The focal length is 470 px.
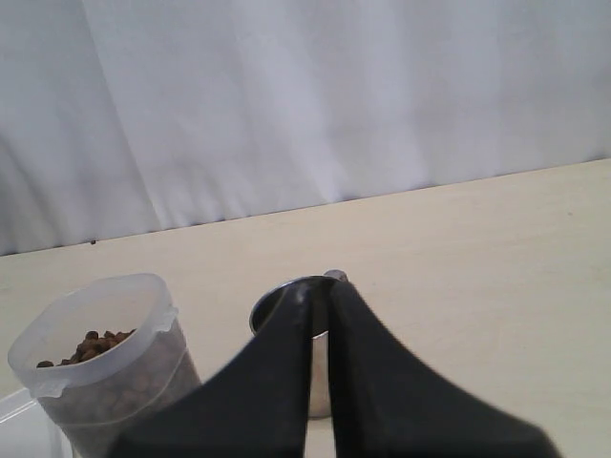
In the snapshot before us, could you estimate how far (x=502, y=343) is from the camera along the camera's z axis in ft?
1.341

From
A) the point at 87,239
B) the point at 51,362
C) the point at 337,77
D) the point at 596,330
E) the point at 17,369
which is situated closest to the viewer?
the point at 17,369

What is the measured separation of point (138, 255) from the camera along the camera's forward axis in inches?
29.05

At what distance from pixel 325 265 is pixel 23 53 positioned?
0.527 m

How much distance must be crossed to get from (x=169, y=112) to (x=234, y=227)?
202 mm

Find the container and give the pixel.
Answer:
(96,373)

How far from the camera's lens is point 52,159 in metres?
0.757

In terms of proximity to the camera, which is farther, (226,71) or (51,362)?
(226,71)

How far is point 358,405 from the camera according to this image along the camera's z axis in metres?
0.064

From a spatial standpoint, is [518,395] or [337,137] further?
[337,137]

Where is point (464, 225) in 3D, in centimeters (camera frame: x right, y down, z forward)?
(20.4, 2.1, 60.3)

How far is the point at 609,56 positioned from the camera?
24.03 inches

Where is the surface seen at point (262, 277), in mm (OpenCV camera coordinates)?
(-54, 86, 597)

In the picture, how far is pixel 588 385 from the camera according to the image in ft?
1.161

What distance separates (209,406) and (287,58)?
0.630 m

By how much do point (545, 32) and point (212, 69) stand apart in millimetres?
441

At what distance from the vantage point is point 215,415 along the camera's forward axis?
0.061 metres

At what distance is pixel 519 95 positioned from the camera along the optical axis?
645 mm
